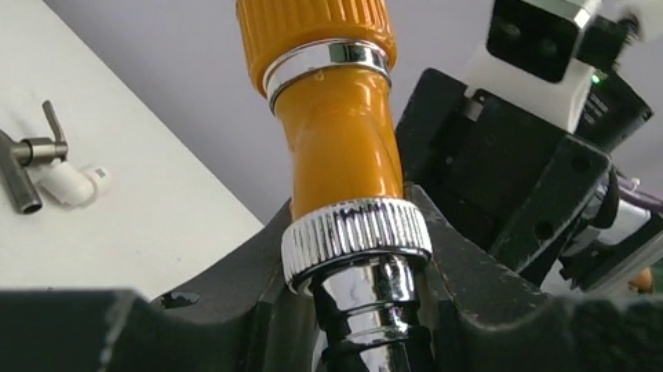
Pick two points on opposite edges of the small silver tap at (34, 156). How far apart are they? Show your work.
Physical span ≈ 6.9 cm
Edge pixels: (0, 171), (66, 143)
Span in the image = √((66 - 0)² + (171 - 143)²) = 72 px
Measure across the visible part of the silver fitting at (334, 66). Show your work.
Physical span ≈ 2.9 cm
Edge pixels: (264, 82), (386, 55)
Span in the image = √((386 - 264)² + (82 - 55)²) = 125 px
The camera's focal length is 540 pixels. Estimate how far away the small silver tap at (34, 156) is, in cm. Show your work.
Distance = focal length × physical span / span in the image = 540 × 6.9 / 72 = 51.8 cm
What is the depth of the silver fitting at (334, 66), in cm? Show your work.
Distance = focal length × physical span / span in the image = 540 × 2.9 / 125 = 12.5 cm
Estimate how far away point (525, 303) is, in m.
0.07
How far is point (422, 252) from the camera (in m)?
0.10
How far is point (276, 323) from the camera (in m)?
0.07
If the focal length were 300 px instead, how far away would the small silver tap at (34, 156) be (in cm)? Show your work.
Distance = focal length × physical span / span in the image = 300 × 6.9 / 72 = 28.8 cm
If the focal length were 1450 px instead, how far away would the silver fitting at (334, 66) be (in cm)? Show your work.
Distance = focal length × physical span / span in the image = 1450 × 2.9 / 125 = 33.6 cm
